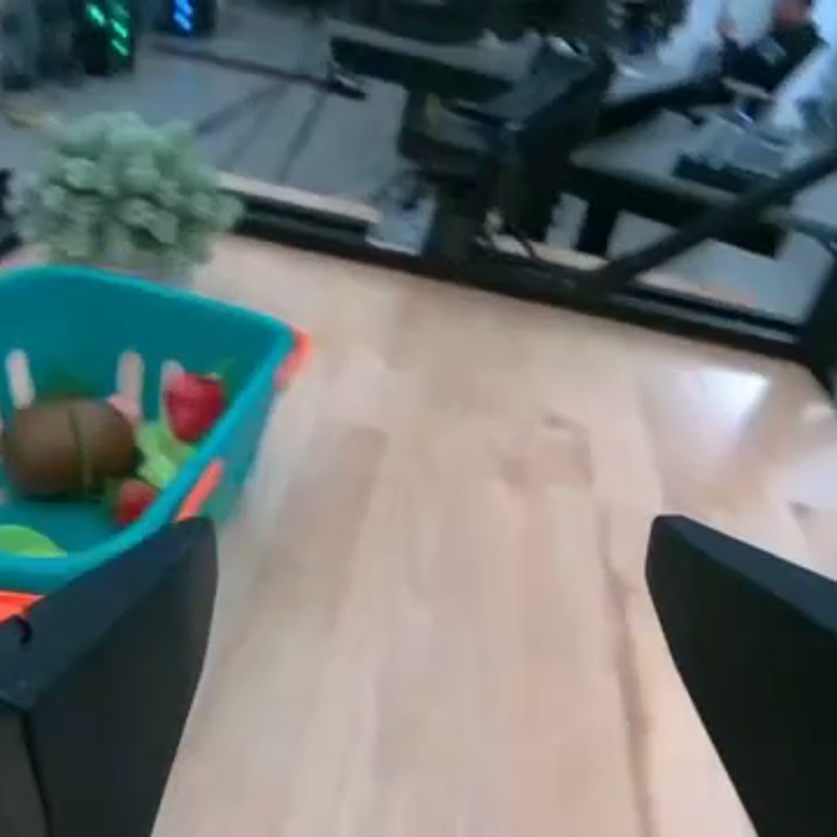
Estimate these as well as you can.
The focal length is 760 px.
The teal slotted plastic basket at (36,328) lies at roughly 41 centimeters from the camera.
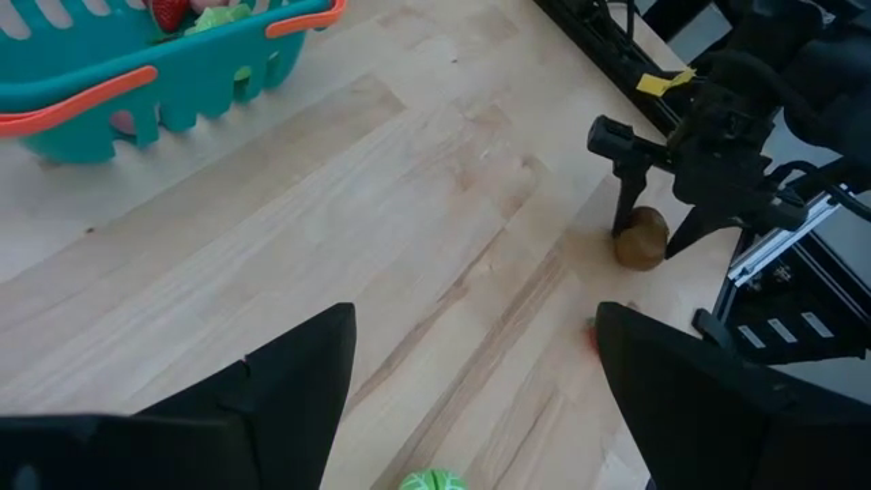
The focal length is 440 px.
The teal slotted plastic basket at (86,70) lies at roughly 20 centimeters from the camera.
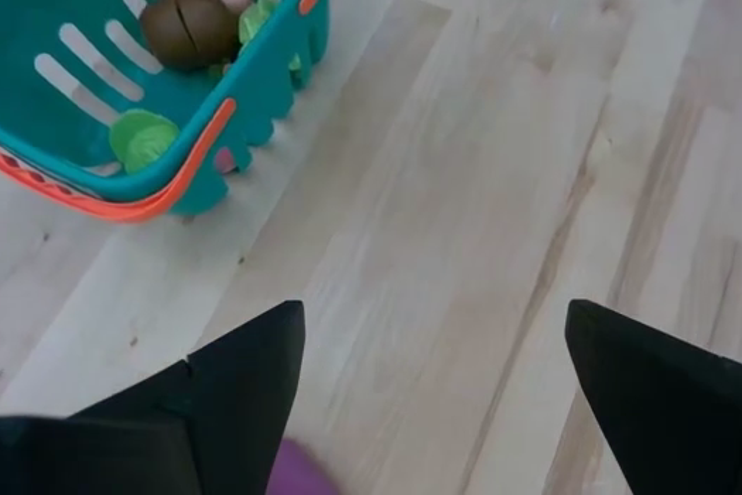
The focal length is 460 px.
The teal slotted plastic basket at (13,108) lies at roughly 27 centimeters from the camera.
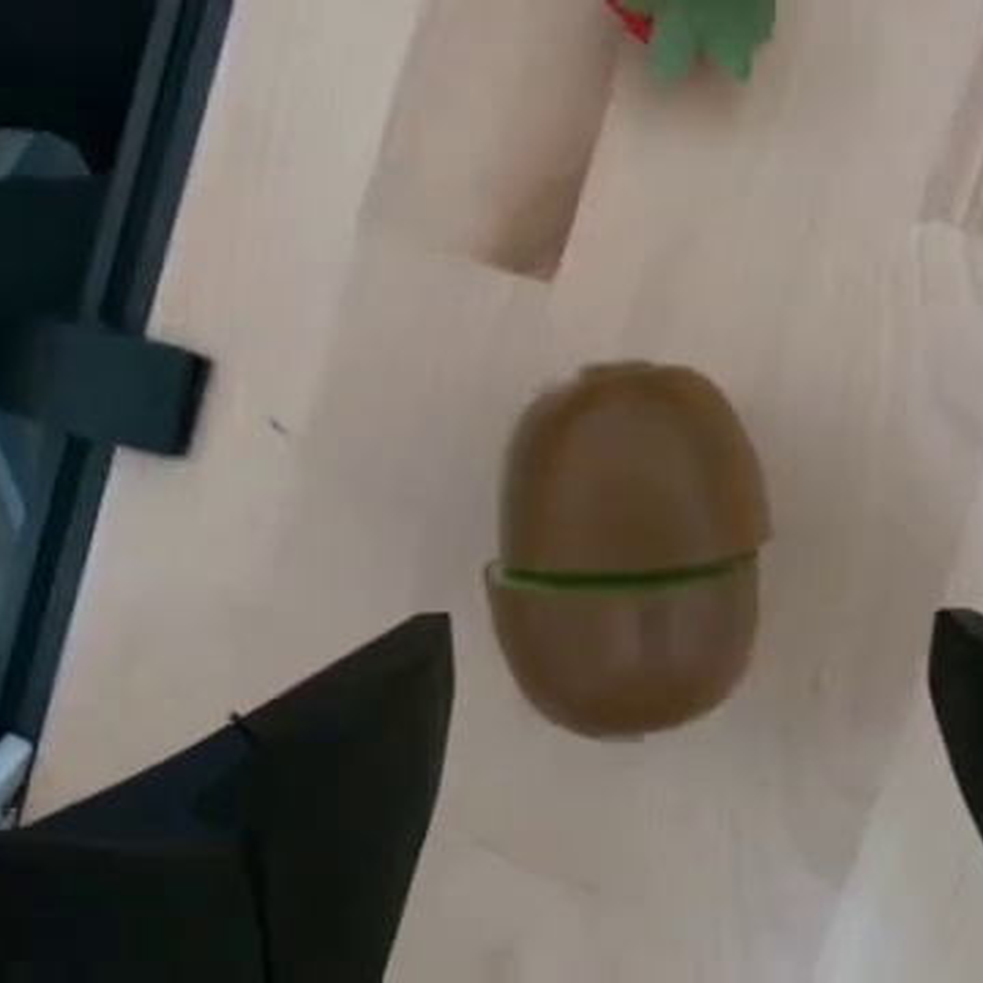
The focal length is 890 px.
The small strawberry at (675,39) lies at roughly 16 centimeters from the camera.
